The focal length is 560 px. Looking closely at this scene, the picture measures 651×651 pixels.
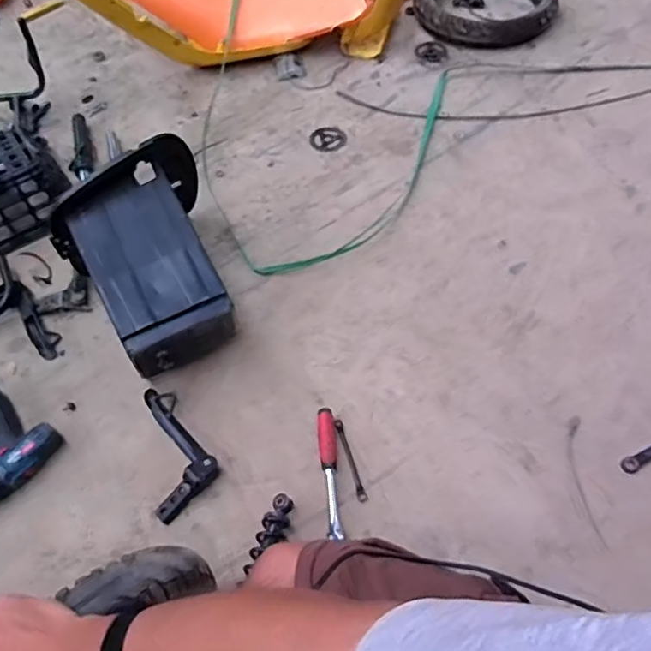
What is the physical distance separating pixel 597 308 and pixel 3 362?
1091 mm

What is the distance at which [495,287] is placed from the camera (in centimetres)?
107.9

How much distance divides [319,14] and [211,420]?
113.3 centimetres

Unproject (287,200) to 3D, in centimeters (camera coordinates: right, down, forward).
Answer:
(-8.6, -27.0, 122.2)

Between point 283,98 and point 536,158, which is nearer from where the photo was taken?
point 536,158

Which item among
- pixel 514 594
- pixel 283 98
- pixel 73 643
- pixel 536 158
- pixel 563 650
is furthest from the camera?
pixel 283 98

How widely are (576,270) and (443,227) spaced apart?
260mm

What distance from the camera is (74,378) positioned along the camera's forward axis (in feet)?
3.234

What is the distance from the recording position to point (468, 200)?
119.7 centimetres

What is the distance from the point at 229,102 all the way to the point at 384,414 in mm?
900

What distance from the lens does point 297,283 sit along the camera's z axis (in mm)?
1083

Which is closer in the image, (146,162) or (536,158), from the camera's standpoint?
(146,162)

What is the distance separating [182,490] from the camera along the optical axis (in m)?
0.854

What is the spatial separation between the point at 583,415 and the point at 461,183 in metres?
0.551

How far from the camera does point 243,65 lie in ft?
4.781

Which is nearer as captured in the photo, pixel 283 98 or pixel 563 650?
pixel 563 650

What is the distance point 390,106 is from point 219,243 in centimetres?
56.9

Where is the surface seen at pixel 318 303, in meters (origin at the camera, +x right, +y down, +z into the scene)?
(-0.017, -0.040, 1.059)

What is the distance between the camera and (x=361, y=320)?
104.4 cm

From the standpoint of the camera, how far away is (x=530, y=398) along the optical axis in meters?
0.947

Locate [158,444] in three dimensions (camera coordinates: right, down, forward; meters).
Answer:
(-0.280, 0.199, 0.908)

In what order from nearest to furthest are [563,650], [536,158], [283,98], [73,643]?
[563,650]
[73,643]
[536,158]
[283,98]

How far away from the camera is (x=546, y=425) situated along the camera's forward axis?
92.1 centimetres
